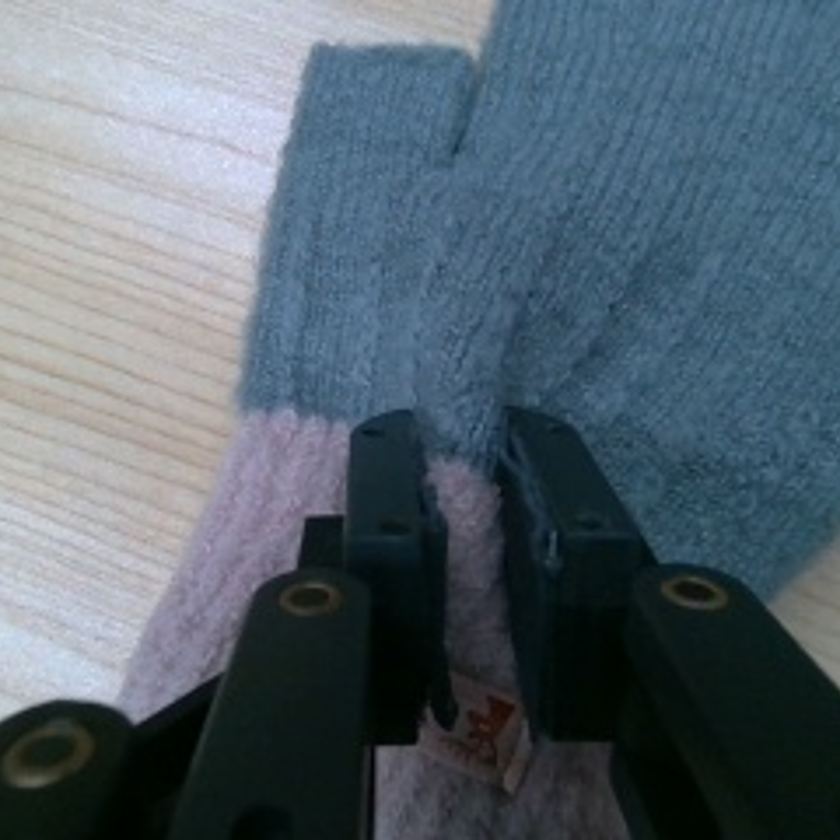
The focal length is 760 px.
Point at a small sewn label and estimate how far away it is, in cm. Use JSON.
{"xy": [481, 747], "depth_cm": 9.3}
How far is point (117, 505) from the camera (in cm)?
12.6
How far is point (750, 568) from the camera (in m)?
0.094
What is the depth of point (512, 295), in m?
0.102
